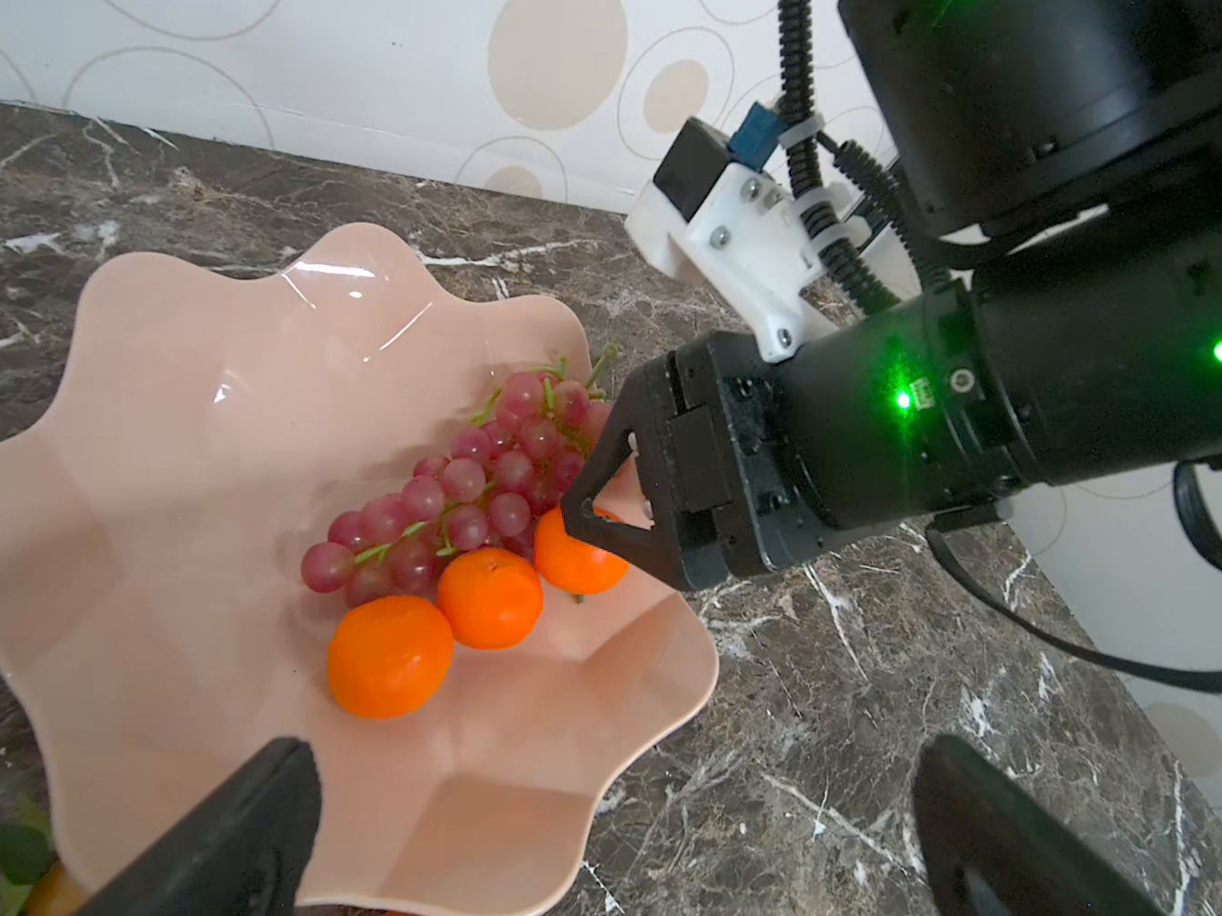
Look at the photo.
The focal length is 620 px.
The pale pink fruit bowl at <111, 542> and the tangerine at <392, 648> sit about 94 mm from each other.
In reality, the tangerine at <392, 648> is 42 mm wide.
